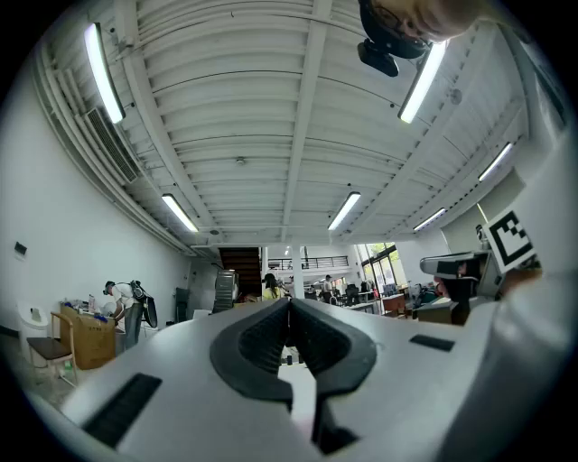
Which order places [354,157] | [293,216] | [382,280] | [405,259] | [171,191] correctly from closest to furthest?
[354,157]
[171,191]
[293,216]
[405,259]
[382,280]

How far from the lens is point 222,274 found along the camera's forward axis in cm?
354.0

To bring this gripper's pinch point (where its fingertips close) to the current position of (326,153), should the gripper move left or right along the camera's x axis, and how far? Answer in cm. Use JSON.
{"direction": "right", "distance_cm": 54.5}

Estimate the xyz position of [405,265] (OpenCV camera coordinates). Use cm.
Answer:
(524.9, 157.6, 486.4)

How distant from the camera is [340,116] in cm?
127.4

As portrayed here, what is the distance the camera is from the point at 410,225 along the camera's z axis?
364.1 cm

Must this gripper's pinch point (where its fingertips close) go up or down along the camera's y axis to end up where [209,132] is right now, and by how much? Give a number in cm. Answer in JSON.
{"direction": "up", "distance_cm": 125.7}

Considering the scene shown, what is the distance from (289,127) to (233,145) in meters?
0.747

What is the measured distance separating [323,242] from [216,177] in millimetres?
3423

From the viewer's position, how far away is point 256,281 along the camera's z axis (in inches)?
186.55

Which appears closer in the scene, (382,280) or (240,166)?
(240,166)

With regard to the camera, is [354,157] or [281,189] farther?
[281,189]

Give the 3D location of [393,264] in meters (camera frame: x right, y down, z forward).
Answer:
(5.185, 1.684, 5.582)

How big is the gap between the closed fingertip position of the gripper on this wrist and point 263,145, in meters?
1.908

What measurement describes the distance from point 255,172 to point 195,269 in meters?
4.475

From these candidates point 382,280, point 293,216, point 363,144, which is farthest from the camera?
point 382,280

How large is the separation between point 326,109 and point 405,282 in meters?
7.355

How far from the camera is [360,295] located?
4.846 metres

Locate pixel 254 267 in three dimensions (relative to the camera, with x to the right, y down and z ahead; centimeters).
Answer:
(-113.3, 127.3, 451.0)

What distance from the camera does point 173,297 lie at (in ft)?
10.398

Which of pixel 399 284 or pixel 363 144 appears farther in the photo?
pixel 399 284

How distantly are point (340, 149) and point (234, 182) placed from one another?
5.594 ft

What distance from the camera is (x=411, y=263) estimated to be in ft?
15.005

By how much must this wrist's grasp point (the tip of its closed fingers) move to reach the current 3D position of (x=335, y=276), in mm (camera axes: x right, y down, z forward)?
(2195, 2059, 5751)

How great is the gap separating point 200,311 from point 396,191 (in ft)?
16.731

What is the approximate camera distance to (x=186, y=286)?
3913 millimetres

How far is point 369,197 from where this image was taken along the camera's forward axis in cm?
261.3
